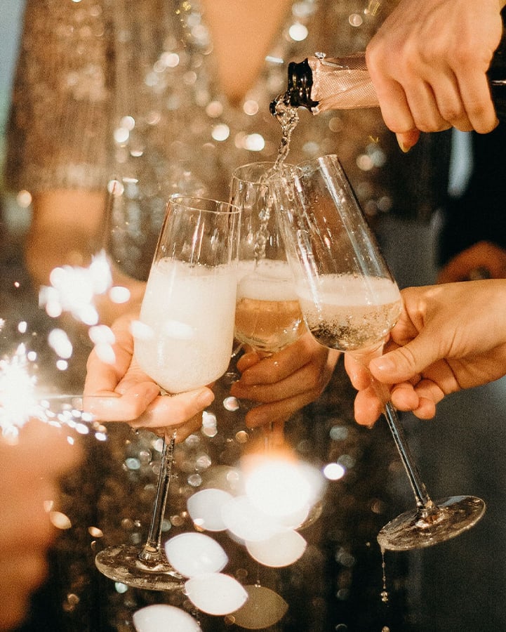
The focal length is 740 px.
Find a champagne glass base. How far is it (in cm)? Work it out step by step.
Pixel: (433, 524)
Endpoints: (378, 542), (483, 505)
Span in pixels = sqrt((483 - 378)**2 + (542 - 505)**2) = 111 px
Real span ~ 6.2 cm
Depth = focal length * real span / span in pixels = 740 * 6.2 / 111 = 41.3 cm
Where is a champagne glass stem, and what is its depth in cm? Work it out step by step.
Pixel: (403, 446)
Endpoints: (359, 354), (429, 515)
Span in pixels = sqrt((429 - 359)**2 + (515 - 354)**2) = 176 px
Real span ~ 10.1 cm
Depth = focal length * real span / span in pixels = 740 * 10.1 / 176 = 42.5 cm
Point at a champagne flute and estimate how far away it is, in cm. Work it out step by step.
Pixel: (357, 318)
Endpoints: (301, 166), (436, 543)
Span in pixels = sqrt((436 - 301)**2 + (543 - 166)**2) = 400 px
Real span ~ 21.5 cm
Depth = focal length * real span / span in pixels = 740 * 21.5 / 400 = 39.8 cm
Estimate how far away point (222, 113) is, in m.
0.63
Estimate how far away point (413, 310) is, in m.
0.47
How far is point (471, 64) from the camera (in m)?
0.41
